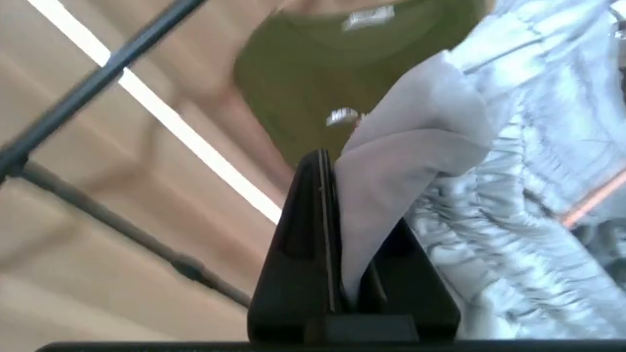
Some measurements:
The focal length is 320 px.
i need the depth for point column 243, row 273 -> Approximately 87.8 cm
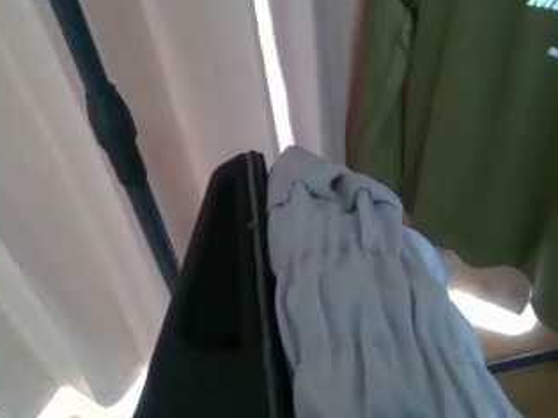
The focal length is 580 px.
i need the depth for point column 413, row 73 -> Approximately 64.5 cm
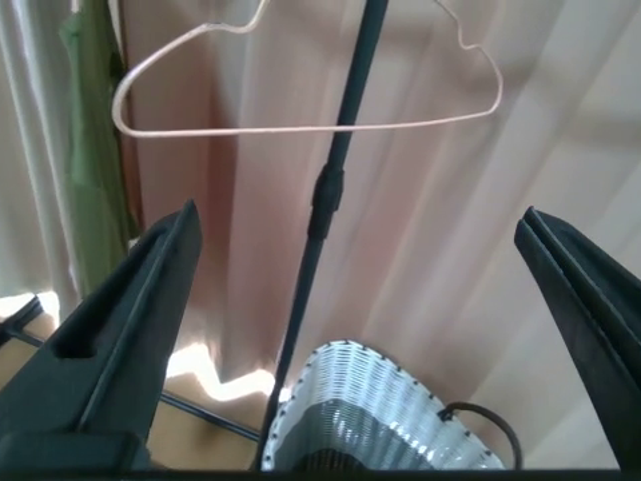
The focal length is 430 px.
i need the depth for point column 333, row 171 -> Approximately 48.7 cm
